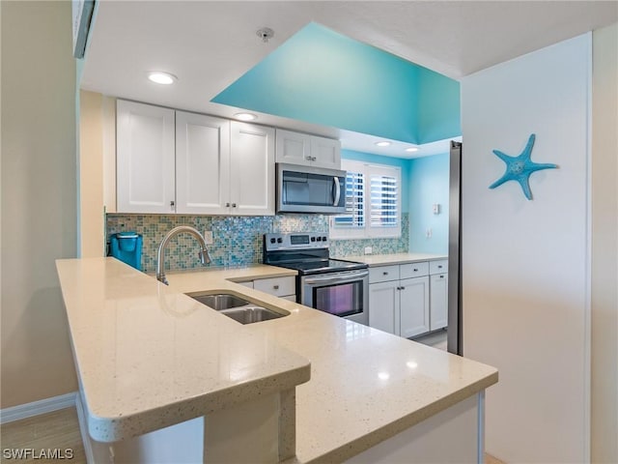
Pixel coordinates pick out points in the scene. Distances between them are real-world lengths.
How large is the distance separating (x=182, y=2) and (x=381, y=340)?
4.86 ft

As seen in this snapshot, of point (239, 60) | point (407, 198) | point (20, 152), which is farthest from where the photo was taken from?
point (407, 198)

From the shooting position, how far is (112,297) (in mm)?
972

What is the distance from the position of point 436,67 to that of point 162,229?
2303mm

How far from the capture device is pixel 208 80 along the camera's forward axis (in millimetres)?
2070

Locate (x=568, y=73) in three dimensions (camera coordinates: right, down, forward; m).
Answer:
(1.25, -0.76, 1.67)

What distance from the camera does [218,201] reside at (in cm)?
278

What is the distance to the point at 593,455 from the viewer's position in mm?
1602

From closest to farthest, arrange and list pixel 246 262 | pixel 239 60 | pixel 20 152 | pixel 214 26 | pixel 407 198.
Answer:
pixel 214 26, pixel 239 60, pixel 20 152, pixel 246 262, pixel 407 198

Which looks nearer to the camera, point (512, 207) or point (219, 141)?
point (512, 207)

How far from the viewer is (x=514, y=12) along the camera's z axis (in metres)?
1.46

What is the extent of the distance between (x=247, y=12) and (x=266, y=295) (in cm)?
128

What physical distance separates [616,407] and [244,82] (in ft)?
9.58

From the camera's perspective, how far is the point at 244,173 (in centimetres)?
290

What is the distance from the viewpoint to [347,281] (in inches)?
121

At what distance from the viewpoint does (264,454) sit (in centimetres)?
52

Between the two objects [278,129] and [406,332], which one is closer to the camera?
[278,129]

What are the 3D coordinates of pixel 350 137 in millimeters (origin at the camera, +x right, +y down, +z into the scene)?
(414, -950, 3484)

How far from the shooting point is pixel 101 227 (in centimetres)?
230

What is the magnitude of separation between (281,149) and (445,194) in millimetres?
2217

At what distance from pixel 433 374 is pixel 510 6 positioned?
1.49 meters

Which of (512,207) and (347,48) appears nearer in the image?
(512,207)

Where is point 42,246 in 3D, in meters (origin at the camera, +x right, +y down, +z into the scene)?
(-1.96, 0.11, 2.54)
